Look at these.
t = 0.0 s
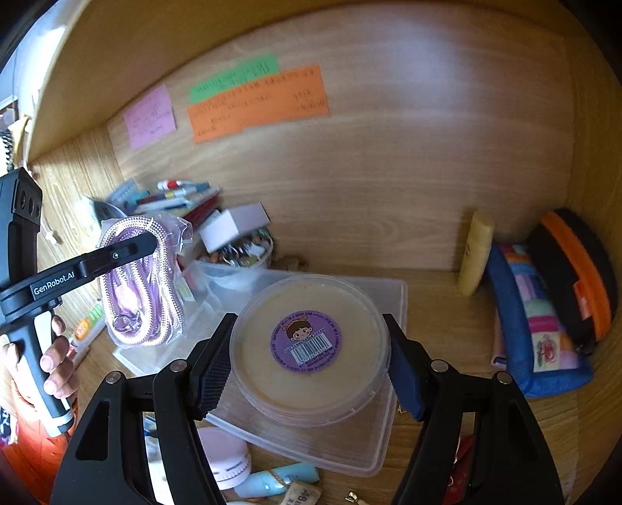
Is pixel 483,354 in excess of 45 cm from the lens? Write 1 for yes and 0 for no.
0

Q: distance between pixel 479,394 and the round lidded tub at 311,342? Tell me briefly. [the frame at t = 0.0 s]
The 3D distance between pixel 479,394 and the round lidded tub at 311,342 comes to 6.9 cm.

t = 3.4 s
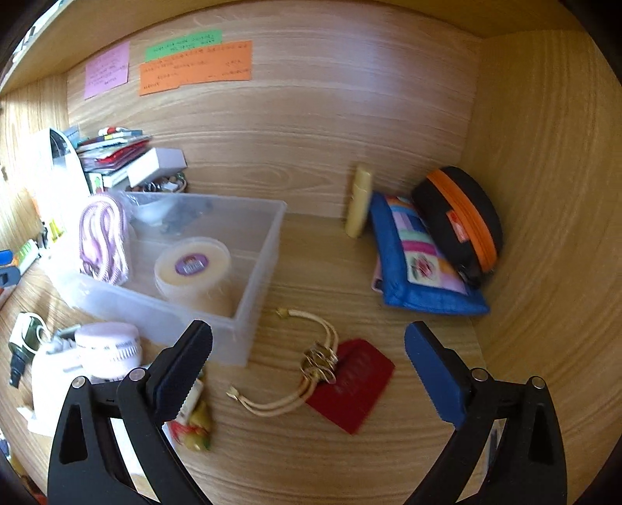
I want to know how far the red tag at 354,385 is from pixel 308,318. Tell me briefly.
The red tag at 354,385 and pixel 308,318 sit about 8.5 cm from each other.

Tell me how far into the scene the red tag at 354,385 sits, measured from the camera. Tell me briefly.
The distance from the camera to the red tag at 354,385 is 16.6 cm.

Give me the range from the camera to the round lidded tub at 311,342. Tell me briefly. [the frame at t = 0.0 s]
The estimated depth of the round lidded tub at 311,342 from the camera is 9.3 cm.

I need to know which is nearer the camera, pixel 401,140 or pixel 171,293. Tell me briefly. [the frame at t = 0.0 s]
Pixel 401,140 and pixel 171,293 differ in depth, and the closer of them is pixel 171,293.

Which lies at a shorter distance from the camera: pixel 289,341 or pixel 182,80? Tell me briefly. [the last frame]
In the depth comparison of pixel 289,341 and pixel 182,80, the closer one is pixel 289,341.

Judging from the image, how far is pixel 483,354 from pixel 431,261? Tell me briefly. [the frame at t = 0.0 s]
Pixel 431,261 lies at a distance from pixel 483,354 of about 15.1 cm.

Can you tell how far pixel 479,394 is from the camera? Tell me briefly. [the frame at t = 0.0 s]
The depth of pixel 479,394 is 5.6 cm.

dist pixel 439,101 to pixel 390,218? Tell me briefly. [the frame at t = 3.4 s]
The distance separating pixel 439,101 and pixel 390,218 is roughly 19.3 cm.

